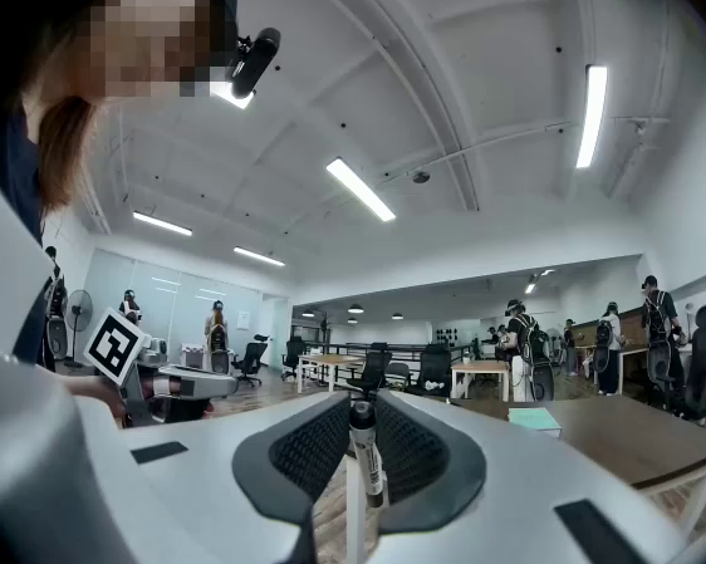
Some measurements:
sensor-to-spot at pixel (261, 176) distance (meters) = 2.98
the spot at pixel (465, 207) depth (from camera) (meters) = 2.94
the spot at pixel (477, 217) z distance from camera (meters) = 2.87
distance from camera to the spot at pixel (388, 275) (meters) = 3.81
farther object (the spot at pixel (332, 244) | the spot at pixel (313, 201)) = spot at pixel (332, 244)
